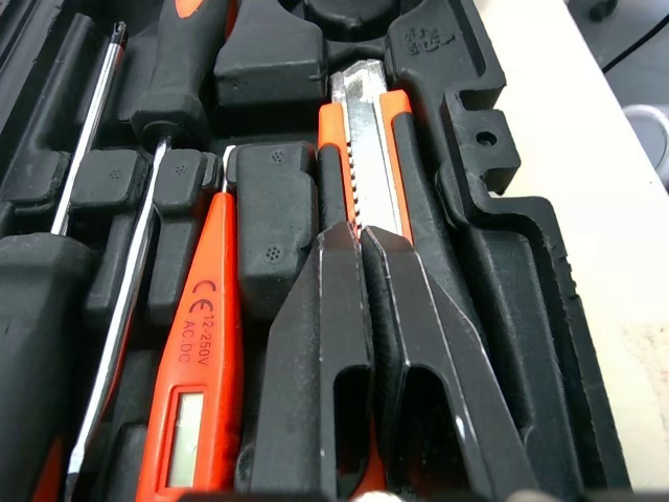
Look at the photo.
proximity winner the slotted utility knife seen at x=369, y=157 vs point x=638, y=159: the slotted utility knife seen at x=369, y=157
camera-to-point x=315, y=320 distance: 65 mm
depth of point x=56, y=337: 91 mm
closer to camera (point x=332, y=209 vs point x=635, y=220): point x=332, y=209
